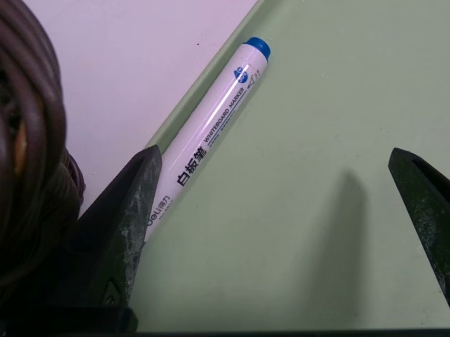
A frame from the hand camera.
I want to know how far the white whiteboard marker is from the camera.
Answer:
135mm
